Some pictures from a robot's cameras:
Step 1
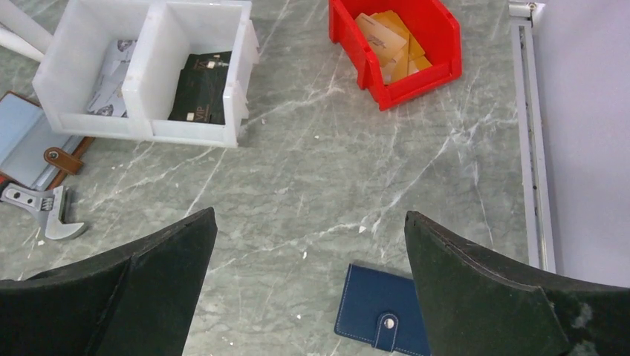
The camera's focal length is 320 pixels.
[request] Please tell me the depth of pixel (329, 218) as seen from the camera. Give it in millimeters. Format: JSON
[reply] {"value_mm": 394}
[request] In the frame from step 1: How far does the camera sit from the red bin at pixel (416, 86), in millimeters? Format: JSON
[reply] {"value_mm": 409}
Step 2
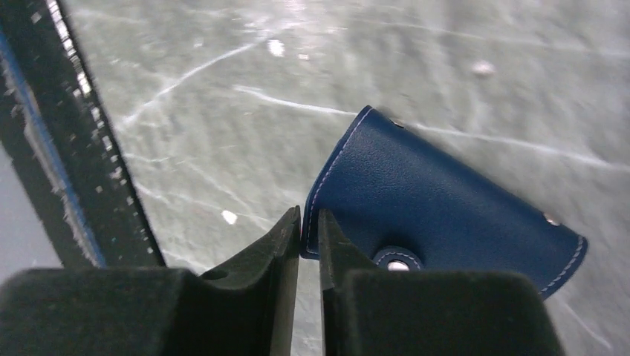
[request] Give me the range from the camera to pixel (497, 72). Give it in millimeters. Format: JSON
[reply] {"value_mm": 131}
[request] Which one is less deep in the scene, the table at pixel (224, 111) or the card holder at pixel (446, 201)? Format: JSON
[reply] {"value": "card holder"}
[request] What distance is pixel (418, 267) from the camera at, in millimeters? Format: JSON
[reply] {"value_mm": 149}
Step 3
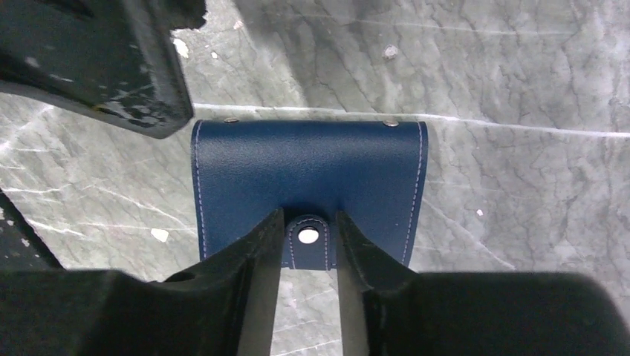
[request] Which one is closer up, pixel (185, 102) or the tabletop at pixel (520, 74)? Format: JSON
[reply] {"value": "pixel (185, 102)"}
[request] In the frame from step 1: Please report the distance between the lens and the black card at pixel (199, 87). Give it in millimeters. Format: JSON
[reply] {"value_mm": 444}
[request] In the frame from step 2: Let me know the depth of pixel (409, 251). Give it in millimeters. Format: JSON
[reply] {"value_mm": 152}
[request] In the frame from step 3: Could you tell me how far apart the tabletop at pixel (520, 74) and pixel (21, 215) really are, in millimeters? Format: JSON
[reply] {"value_mm": 279}
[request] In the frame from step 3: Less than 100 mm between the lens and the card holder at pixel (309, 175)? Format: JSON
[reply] {"value": false}
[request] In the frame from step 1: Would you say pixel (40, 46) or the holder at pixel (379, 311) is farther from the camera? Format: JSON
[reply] {"value": "pixel (40, 46)"}
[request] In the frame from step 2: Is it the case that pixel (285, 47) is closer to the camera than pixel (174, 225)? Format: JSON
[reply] {"value": true}
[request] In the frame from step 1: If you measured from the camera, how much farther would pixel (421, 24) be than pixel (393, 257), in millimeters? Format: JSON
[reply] {"value_mm": 65}
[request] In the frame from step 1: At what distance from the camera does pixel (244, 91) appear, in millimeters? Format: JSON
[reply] {"value_mm": 438}
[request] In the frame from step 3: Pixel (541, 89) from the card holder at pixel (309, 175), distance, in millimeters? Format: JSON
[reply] {"value_mm": 114}
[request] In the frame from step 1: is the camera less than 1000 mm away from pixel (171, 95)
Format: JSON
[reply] {"value": true}
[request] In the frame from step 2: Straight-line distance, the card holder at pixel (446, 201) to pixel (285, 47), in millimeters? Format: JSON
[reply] {"value_mm": 105}
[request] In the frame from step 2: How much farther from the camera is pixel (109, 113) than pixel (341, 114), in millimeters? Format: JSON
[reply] {"value_mm": 53}
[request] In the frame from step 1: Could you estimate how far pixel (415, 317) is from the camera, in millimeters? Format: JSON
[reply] {"value_mm": 335}
